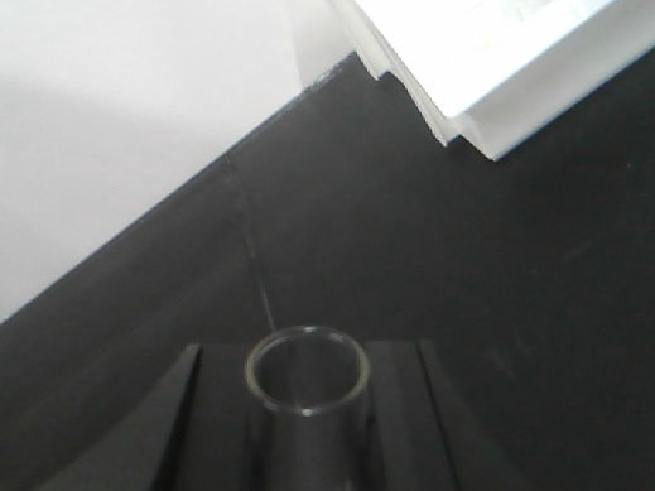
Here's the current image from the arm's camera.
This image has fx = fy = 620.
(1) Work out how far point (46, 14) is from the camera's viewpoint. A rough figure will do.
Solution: Approx. 49cm.
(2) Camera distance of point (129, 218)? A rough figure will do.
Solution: Approx. 60cm.
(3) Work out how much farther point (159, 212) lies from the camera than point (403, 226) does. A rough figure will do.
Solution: Approx. 23cm.
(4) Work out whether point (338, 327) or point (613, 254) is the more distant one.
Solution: Point (338, 327).
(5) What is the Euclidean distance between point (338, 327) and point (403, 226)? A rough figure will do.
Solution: Approx. 7cm.
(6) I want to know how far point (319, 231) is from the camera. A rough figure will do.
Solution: Approx. 42cm.
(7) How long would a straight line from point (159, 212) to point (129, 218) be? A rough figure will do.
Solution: Approx. 3cm.
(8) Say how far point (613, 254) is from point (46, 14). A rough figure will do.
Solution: Approx. 45cm.
